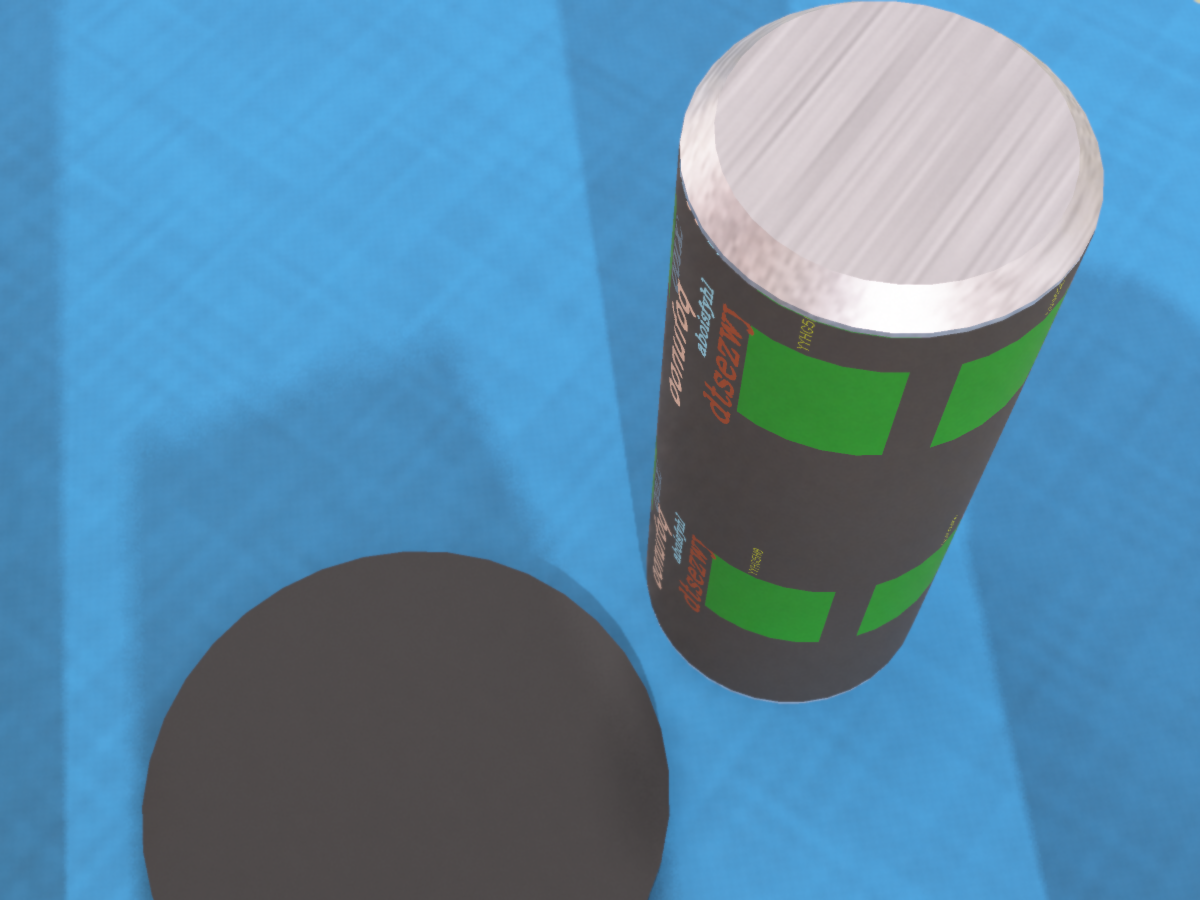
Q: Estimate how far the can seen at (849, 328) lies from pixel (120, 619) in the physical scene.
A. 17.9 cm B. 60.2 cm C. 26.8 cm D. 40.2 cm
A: A.
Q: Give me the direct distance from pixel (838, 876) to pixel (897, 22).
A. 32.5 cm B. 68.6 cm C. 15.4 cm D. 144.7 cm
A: C.
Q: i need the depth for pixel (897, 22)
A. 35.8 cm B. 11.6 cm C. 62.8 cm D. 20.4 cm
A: D.
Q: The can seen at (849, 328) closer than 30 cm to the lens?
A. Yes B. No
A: A.
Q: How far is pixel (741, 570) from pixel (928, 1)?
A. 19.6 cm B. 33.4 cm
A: A.
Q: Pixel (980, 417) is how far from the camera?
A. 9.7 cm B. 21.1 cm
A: B.
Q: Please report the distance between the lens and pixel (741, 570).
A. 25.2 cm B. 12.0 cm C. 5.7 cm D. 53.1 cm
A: A.
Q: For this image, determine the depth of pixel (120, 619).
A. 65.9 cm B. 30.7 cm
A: B.
